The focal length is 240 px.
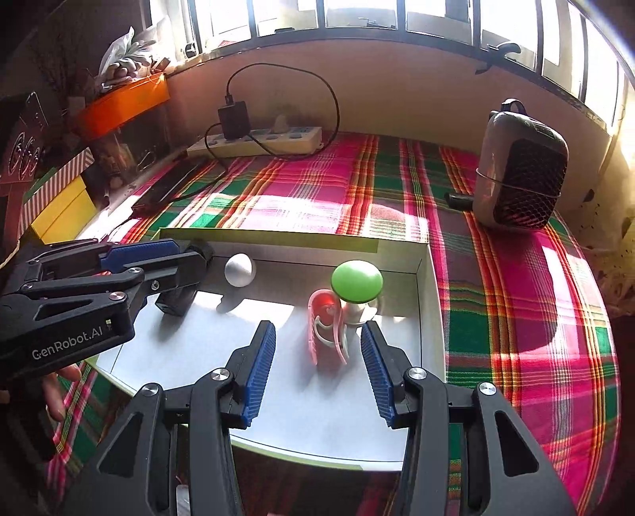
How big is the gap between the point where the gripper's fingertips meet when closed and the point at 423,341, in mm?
76

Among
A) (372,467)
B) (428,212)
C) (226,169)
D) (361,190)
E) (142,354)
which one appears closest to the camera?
(372,467)

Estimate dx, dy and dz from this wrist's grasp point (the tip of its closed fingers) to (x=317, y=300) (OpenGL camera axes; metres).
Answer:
(0.000, 0.014, -0.033)

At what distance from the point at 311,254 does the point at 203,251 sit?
9.7 centimetres

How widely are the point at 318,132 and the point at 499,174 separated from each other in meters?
0.298

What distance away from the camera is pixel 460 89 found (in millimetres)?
291

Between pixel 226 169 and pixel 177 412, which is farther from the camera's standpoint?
pixel 226 169

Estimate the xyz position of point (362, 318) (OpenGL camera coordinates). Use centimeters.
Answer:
(3.3, -3.6, -16.6)

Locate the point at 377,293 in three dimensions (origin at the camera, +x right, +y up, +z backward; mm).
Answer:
(38, -16, -147)

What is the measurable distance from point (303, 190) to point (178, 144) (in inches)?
18.04

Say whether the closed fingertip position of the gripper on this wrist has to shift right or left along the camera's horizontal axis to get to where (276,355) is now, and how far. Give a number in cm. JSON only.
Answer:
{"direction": "left", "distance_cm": 2.8}

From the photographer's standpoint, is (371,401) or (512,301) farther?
(512,301)

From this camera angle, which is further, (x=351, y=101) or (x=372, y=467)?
(x=351, y=101)

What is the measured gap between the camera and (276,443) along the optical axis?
11.7 cm

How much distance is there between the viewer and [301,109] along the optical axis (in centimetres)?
41.3

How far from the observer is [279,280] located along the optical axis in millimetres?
196

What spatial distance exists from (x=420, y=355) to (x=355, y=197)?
0.188 m

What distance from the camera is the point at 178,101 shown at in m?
0.425

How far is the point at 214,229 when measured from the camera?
195mm

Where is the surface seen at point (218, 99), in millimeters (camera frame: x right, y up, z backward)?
(-216, 372, -421)

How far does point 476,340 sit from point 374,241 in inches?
4.35

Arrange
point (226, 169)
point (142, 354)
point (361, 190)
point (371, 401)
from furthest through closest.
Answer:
point (226, 169), point (361, 190), point (142, 354), point (371, 401)

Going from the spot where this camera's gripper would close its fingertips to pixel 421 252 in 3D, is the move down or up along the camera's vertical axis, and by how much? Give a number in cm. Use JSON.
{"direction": "up", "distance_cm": 4.7}

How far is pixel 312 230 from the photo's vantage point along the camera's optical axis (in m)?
0.237

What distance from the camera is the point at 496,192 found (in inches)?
7.36

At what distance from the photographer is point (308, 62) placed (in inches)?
13.21

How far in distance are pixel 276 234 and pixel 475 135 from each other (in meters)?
0.436
